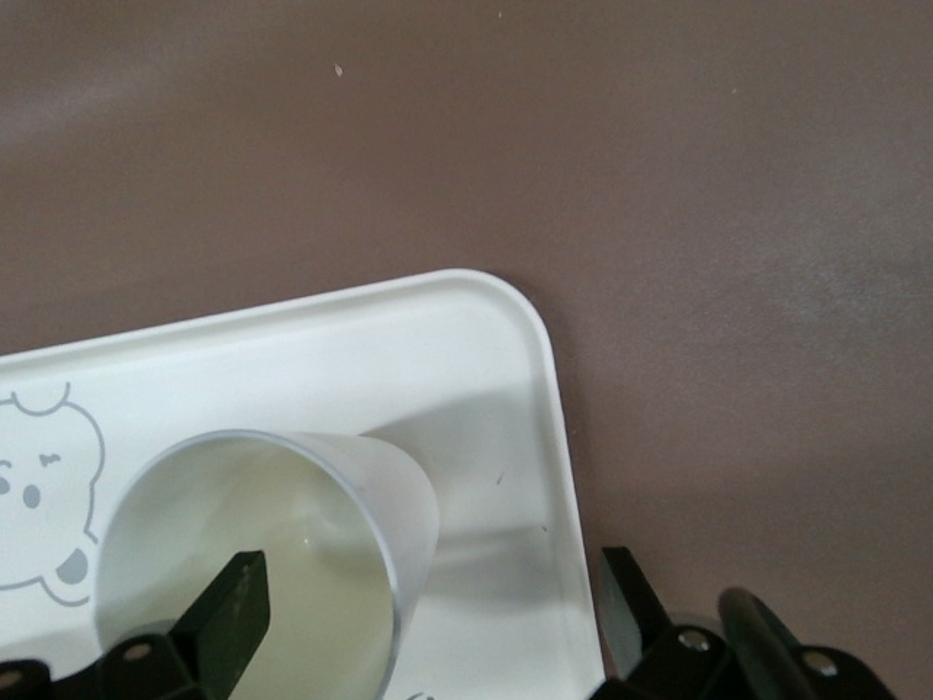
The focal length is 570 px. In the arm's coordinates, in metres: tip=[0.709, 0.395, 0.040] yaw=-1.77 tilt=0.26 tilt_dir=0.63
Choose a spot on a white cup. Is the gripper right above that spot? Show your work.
White cup: at (338, 509)
Spot straight below the gripper: (432, 557)
Error right in the picture ≈ -0.045 m
Error up in the picture ≈ 0.005 m
Picture right, in the arm's axes = (cos(yaw), sin(yaw)) = (cos(-1.77), sin(-1.77)) = (-0.198, -0.980)
Picture up, in the arm's axes = (-sin(yaw), cos(yaw)) = (0.980, -0.198)
Move = error right * picture right + error up * picture up = -0.045 * (-0.198, -0.980) + 0.005 * (0.980, -0.198) = (0.014, 0.043) m
Target = tip + move = (0.709, 0.395) + (0.014, 0.043) = (0.723, 0.438) m
Distance to move = sqrt(0.014^2 + 0.043^2) = 0.045 m
Lined up (within 0.02 m)? 0.045 >= 0.02, so no
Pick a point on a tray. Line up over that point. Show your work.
Tray: at (432, 363)
Spot straight below the gripper: (432, 557)
Error right in the picture ≈ -0.010 m
Error up in the picture ≈ 0.058 m
Picture right, in the arm's axes = (cos(yaw), sin(yaw)) = (cos(-1.77), sin(-1.77)) = (-0.198, -0.980)
Picture up, in the arm's axes = (-sin(yaw), cos(yaw)) = (0.980, -0.198)
Move = error right * picture right + error up * picture up = -0.010 * (-0.198, -0.980) + 0.058 * (0.980, -0.198) = (0.059, -0.002) m
Target = tip + move = (0.709, 0.395) + (0.059, -0.002) = (0.768, 0.393) m
Distance to move = sqrt(0.059^2 + (-0.002)^2) = 0.059 m
Lined up already (within 0.02 m)? 0.059 >= 0.02, so no
